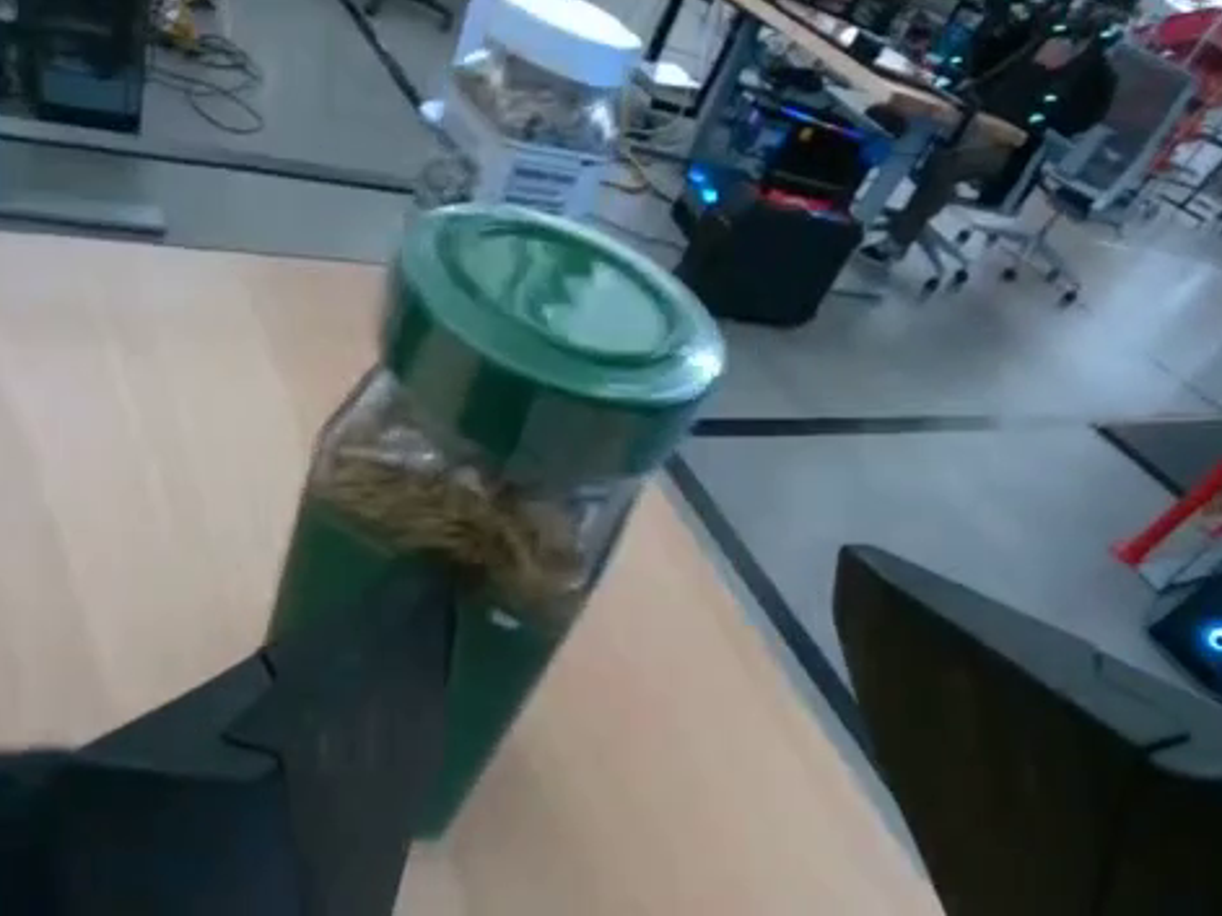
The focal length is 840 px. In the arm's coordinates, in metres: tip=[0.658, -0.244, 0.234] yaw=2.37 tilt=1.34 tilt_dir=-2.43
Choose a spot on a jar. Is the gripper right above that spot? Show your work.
Jar: pixel (530, 128)
Going straight down, the gripper lands at: (470, 889)
Offset right in the image ≈ -0.024 m, after correcting for the viewing angle (in raw pixels, the point is right of the landing spot)
Offset up in the image ≈ 0.174 m
Image right, in the arm's axes = (cos(yaw), sin(yaw)) = (cos(2.37), sin(2.37)) = (-0.717, 0.697)
Image up, in the arm's axes = (-sin(yaw), cos(yaw)) = (-0.697, -0.717)
Move = offset right * image right + offset up * image up = -0.024 * (-0.717, 0.697) + 0.174 * (-0.697, -0.717) = (-0.104, -0.141) m
New position = tip + move = (0.658, -0.244) + (-0.104, -0.141) = (0.554, -0.385) m
Distance to move = sqrt((-0.104)^2 + (-0.141)^2) = 0.175 m
Lined up (within 0.02 m)? 0.175 >= 0.02, so no
